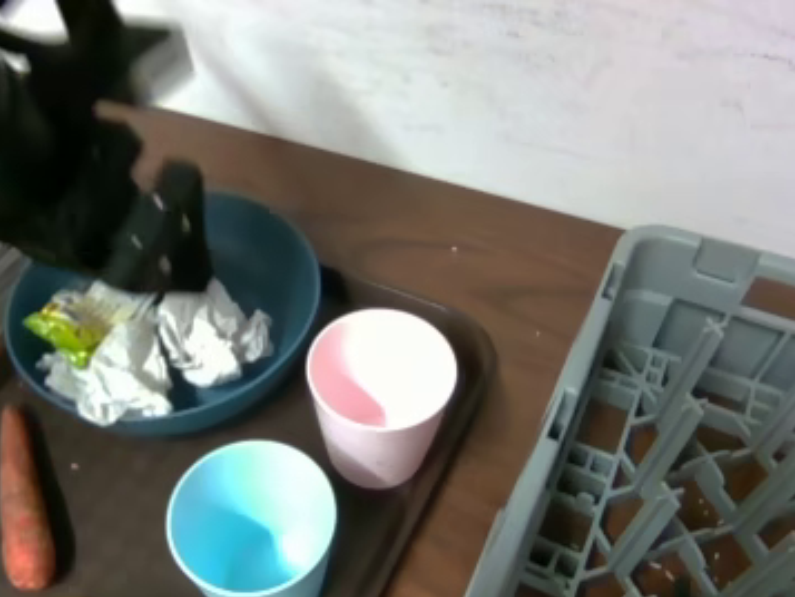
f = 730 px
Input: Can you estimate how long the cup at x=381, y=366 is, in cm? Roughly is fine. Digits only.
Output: 10
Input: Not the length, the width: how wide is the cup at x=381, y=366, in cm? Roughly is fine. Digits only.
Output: 7
